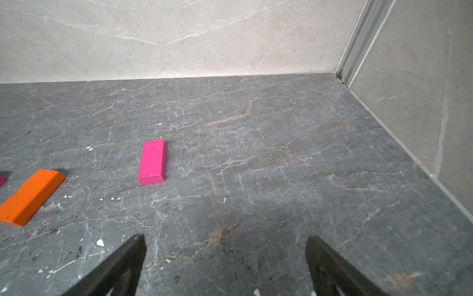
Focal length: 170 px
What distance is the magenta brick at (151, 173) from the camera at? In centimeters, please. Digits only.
20.6

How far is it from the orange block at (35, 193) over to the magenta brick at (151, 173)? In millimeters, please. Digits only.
133

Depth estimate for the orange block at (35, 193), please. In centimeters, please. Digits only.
19.2

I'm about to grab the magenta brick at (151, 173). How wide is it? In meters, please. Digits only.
0.033

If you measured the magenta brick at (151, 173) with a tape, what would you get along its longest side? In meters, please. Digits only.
0.060

